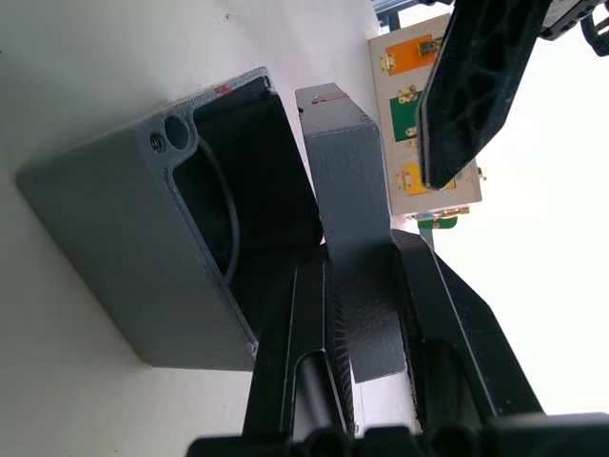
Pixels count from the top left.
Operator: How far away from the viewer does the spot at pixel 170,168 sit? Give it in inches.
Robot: The camera is separated from the spot at pixel 170,168 by 3.3 in.
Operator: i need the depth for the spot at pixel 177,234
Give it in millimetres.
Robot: Relative to the camera, the spot at pixel 177,234 sits at a depth of 87 mm.
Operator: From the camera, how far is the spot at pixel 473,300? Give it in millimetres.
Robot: The spot at pixel 473,300 is at a depth of 66 mm.
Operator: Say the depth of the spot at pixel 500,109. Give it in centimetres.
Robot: The distance between the lens and the spot at pixel 500,109 is 12.1 cm.
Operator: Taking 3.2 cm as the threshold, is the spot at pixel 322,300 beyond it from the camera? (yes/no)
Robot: yes
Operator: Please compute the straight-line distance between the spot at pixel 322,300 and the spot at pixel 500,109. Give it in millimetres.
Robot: The segment joining the spot at pixel 322,300 and the spot at pixel 500,109 has a length of 94 mm.
